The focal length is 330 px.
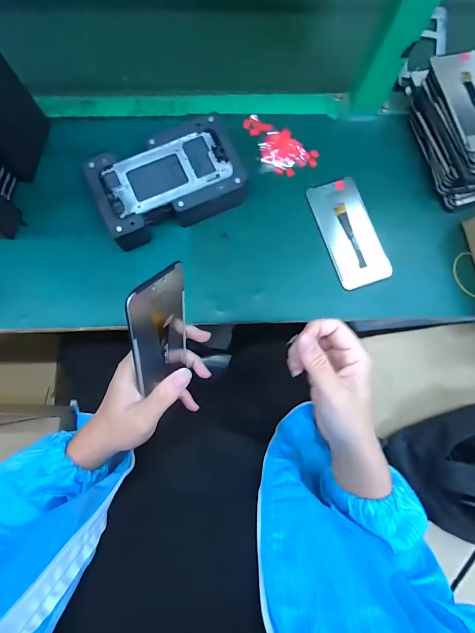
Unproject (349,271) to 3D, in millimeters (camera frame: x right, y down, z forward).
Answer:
(153, -62, 451)

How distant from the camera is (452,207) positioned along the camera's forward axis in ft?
1.537

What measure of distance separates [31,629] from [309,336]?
0.262 metres

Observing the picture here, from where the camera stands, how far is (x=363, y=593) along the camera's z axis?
0.218m

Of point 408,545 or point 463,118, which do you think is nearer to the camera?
point 408,545

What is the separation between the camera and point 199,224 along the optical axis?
459 mm

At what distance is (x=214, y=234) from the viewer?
45.1 cm

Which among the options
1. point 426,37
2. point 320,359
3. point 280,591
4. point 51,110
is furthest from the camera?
point 426,37

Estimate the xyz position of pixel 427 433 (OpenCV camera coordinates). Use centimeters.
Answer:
(24.9, 15.4, 43.1)

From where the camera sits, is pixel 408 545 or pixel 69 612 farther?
pixel 408 545

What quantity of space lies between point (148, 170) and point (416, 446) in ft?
1.642

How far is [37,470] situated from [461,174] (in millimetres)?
601

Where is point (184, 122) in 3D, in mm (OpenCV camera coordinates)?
(-77, -283, 480)

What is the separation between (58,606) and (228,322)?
12.24 inches

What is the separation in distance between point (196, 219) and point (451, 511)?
503mm

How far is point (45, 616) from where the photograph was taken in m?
0.171

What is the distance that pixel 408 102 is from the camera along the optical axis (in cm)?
48.1

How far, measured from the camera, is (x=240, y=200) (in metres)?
0.458

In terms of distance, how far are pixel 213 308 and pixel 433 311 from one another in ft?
1.014

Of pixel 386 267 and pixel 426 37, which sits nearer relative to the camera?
pixel 386 267

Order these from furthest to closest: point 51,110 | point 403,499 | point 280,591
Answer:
point 51,110 → point 403,499 → point 280,591

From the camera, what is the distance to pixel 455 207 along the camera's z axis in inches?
18.43

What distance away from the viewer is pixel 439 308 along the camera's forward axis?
0.462 metres
